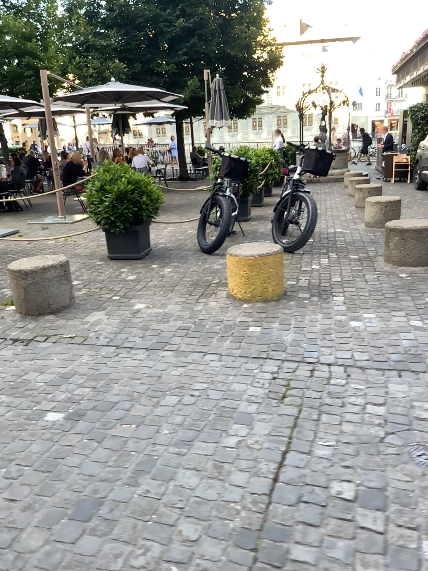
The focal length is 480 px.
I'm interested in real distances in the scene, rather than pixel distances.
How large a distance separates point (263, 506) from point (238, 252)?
253 cm

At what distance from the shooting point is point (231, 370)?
2.86 m

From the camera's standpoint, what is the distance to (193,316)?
3.77 metres

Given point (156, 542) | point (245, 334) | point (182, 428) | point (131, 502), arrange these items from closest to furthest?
point (156, 542), point (131, 502), point (182, 428), point (245, 334)

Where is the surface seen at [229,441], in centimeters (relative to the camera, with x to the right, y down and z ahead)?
(7, 73, 214)

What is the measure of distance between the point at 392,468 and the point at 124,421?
123 cm

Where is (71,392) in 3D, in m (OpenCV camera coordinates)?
(-0.79, 0.63, 2.66)

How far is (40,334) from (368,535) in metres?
2.75

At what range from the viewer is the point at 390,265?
4.80 meters

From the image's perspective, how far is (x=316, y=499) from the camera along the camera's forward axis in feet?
5.76

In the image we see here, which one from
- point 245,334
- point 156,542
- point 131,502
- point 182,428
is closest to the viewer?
point 156,542

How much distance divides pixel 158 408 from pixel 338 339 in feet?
4.61

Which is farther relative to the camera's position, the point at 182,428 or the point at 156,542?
the point at 182,428

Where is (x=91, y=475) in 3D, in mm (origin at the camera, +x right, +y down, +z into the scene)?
(-498, 802, 1950)

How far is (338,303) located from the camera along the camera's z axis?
3.89 m

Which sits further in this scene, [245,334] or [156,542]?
[245,334]

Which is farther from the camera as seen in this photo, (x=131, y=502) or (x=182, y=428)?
(x=182, y=428)

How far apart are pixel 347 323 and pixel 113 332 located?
5.68ft

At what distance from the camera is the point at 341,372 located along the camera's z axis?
2766 mm

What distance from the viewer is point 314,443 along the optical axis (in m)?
2.09

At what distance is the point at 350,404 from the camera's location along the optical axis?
7.93 feet

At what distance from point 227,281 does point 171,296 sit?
1.89ft

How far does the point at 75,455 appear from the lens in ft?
6.85
